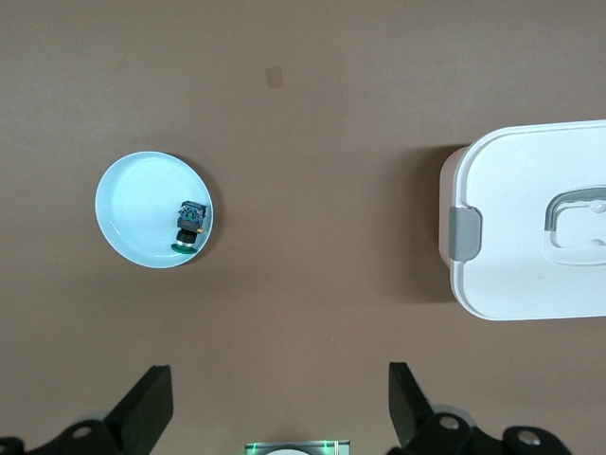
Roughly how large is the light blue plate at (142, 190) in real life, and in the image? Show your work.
Actual span ≈ 18.4 cm
Opposite edges: (96, 209), (212, 209)
Span in the image = 212 - 96 = 116 px
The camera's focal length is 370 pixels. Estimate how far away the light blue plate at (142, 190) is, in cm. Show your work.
Depth = focal length * actual span / span in the image = 370 * 18.4 / 116 = 58.7 cm
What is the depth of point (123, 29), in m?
0.53
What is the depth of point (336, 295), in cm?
61.6
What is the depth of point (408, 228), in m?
0.59
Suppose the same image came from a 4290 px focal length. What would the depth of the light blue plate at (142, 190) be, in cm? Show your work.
Depth = focal length * actual span / span in the image = 4290 * 18.4 / 116 = 680.5 cm
